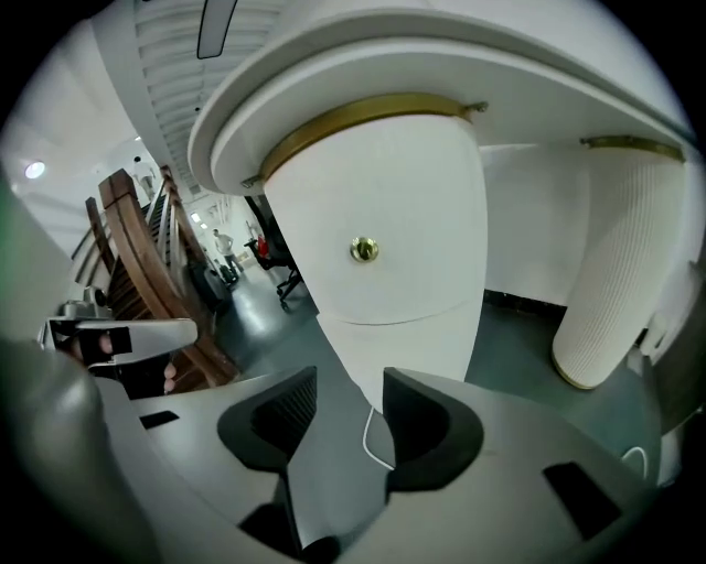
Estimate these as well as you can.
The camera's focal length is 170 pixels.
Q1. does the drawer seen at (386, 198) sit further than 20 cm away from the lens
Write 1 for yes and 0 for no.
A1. 0

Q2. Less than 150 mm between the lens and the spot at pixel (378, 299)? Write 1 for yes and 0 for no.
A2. 0

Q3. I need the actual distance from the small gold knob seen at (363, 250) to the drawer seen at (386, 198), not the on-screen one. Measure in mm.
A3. 51 mm

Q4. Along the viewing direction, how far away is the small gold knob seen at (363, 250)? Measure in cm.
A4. 15.2 cm

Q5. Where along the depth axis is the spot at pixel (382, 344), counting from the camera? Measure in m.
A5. 0.237 m

